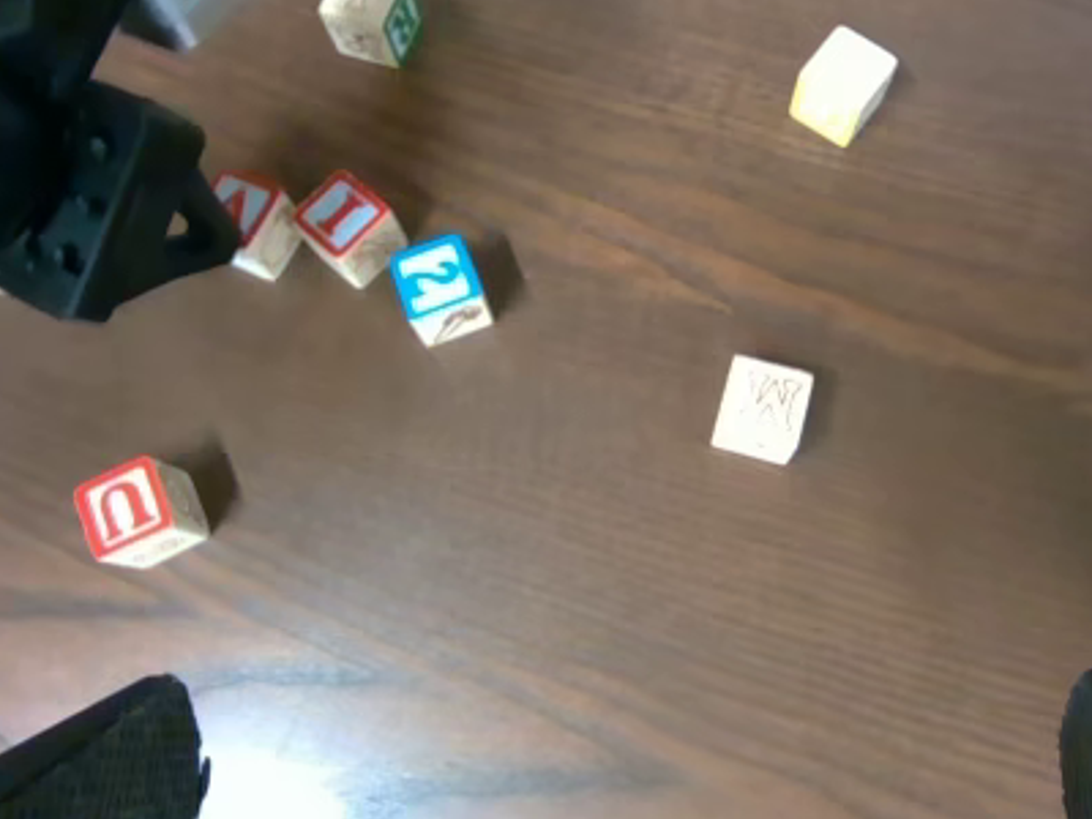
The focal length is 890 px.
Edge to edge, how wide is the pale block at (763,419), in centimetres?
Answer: 3.0cm
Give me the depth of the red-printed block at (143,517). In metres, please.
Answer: Somewhere near 0.319m.
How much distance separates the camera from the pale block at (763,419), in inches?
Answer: 12.7in from the camera.
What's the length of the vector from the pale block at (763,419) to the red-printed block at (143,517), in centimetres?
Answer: Estimated: 22.7cm.
